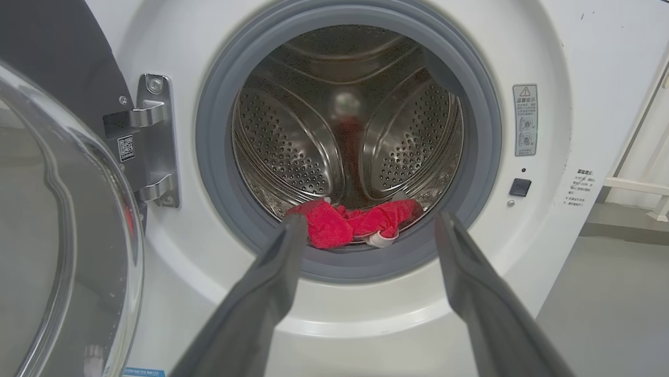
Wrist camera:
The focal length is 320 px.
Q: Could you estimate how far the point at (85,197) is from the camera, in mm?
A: 196 mm
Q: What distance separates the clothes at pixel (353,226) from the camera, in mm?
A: 460 mm
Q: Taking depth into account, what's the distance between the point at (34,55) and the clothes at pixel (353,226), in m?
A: 0.356 m
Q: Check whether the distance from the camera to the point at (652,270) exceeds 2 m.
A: Nope
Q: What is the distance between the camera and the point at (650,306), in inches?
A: 35.6 in
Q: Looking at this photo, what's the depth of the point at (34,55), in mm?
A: 203 mm
